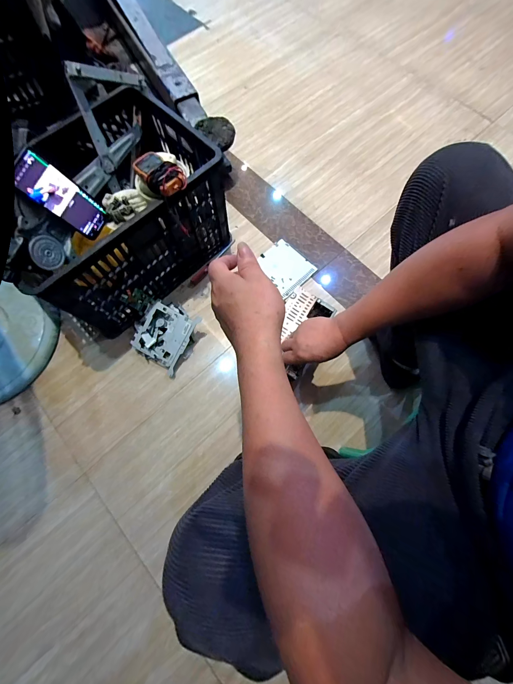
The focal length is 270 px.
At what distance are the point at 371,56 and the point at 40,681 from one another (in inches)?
89.11

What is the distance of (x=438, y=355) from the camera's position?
39.4 centimetres

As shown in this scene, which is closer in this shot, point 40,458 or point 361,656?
point 361,656

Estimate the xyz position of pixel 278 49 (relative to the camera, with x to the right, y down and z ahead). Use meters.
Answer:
(0.094, -1.268, 1.153)

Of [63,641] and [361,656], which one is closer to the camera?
[361,656]

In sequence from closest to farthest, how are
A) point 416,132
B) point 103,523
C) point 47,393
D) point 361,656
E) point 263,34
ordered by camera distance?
point 361,656 < point 103,523 < point 47,393 < point 416,132 < point 263,34

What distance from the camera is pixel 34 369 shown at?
74.7 centimetres

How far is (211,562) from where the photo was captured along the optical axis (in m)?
0.21

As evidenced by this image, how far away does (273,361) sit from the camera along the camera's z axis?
0.23 metres

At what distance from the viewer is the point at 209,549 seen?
0.22 metres

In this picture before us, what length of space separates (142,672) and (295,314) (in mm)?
868

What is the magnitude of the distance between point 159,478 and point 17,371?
496 mm

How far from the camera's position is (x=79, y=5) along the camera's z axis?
3.531 ft

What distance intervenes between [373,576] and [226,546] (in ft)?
0.37

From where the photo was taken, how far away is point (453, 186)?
0.35 metres

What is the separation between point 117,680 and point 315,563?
2.687 feet

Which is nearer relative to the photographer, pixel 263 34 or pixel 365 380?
pixel 365 380

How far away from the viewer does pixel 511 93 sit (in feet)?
3.52

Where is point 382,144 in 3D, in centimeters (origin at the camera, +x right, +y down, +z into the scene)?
(47.0, -73.5, 98.7)

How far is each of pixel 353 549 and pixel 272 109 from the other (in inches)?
53.23

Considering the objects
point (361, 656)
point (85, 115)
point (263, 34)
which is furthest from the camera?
point (263, 34)

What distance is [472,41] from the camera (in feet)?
3.85

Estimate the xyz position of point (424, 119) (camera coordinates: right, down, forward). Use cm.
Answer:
(64.4, -85.0, 101.5)
